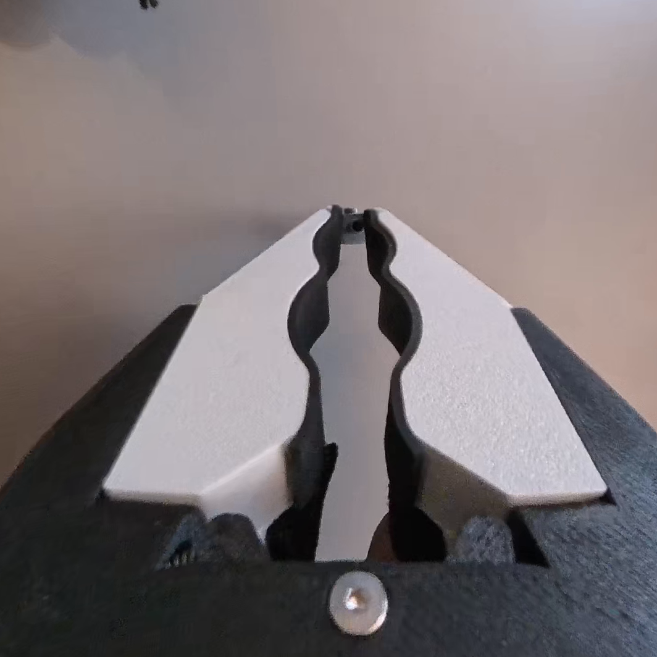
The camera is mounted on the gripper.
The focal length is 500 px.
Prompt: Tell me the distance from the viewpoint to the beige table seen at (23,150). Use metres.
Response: 0.16

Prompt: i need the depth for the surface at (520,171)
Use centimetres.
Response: 18

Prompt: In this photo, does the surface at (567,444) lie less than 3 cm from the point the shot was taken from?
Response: no

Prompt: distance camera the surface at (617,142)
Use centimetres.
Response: 19

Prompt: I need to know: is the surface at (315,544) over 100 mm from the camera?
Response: yes

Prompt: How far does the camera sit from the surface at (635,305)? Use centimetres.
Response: 18

